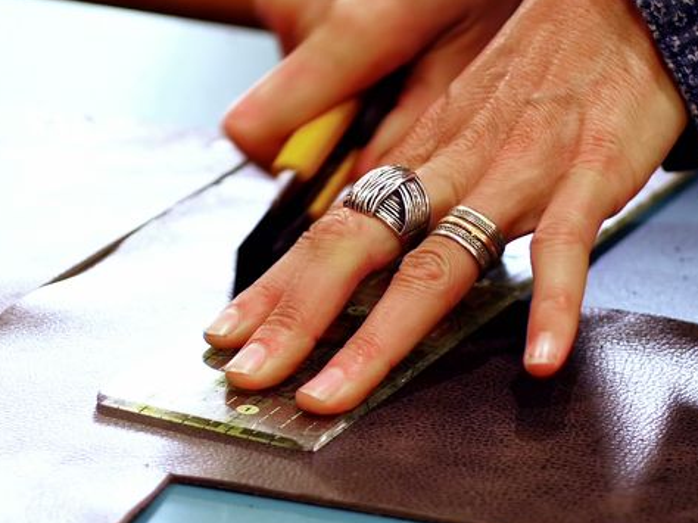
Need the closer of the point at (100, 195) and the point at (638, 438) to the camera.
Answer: the point at (638, 438)
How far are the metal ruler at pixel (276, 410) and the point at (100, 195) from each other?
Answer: around 21.7 centimeters
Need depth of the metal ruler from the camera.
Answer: around 78.6 centimeters
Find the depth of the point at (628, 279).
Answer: around 91.7 centimeters
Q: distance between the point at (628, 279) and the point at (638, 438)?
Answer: around 14.9 centimeters
